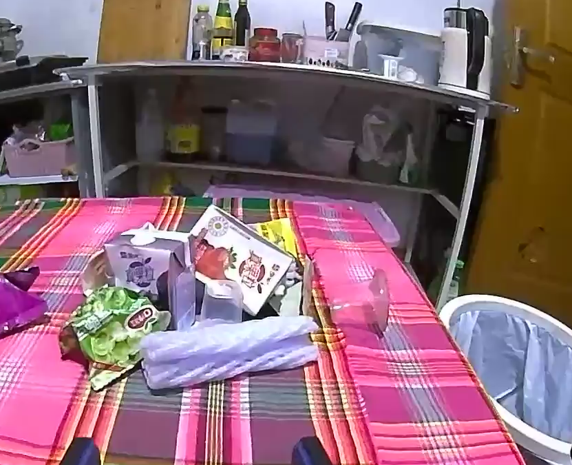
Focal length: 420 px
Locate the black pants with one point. Not in view.
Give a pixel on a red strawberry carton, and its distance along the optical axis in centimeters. (242, 262), 30.3 centimetres
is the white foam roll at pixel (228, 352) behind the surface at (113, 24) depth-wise No.
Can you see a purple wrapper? Yes.
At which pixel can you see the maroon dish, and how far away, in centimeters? Not in the image.
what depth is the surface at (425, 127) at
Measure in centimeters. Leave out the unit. 142.2
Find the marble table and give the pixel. No marble table in this image.
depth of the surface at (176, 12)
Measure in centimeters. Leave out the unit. 129.1
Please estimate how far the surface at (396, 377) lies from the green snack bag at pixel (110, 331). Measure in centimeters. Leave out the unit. 19.3
